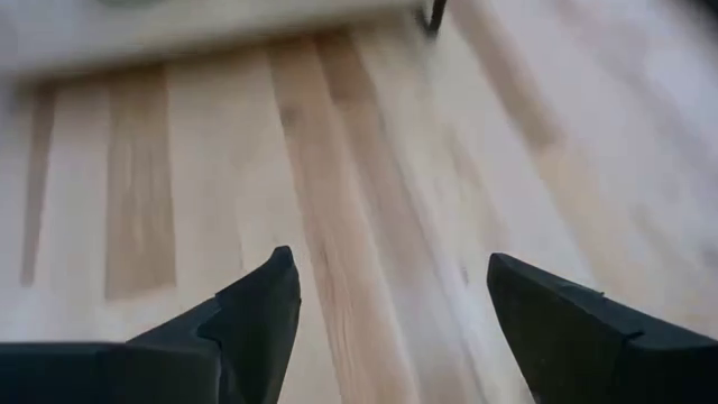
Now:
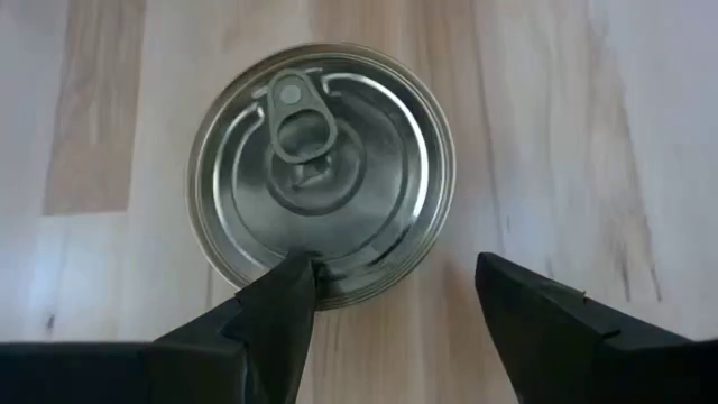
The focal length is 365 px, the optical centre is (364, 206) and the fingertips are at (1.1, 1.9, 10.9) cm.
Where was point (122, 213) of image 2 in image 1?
[172, 288]
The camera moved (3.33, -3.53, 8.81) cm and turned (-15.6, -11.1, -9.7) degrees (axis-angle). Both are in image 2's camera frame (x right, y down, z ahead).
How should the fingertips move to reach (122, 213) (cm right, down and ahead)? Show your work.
Same point in image 1: (172, 288)
Lens distortion: small
With the camera's turn undone = (172, 288) rotated by (15.6, 11.1, 9.7) degrees = (255, 160)
Parallax in x = 255 - 122 = 133 px
Pixels from centre = 255 - 364 = -109 px
Depth = (focal length * move right - pixels from centre * move ahead) / parallax = (365 * 3.33 - (-109) * 8.81) / 133 = (1215.45 - (-960.29)) / 133 = 2175.74 / 133 = 16.4 cm
Right of the camera = (x - centre x) * depth / focal length = (122 - 364) * 16.4 / 365 = -10.9 cm
Down from the camera = (y - centre y) * depth / focal length = (213 - 206) * 16.4 / 365 = 0.3 cm
Offset = (right, down, depth) - fingertips = (-10.9, 0.3, 16.4) - (1.1, 1.9, 10.9) = (-12.0, -1.6, 5.5) cm
Between the fingers? no
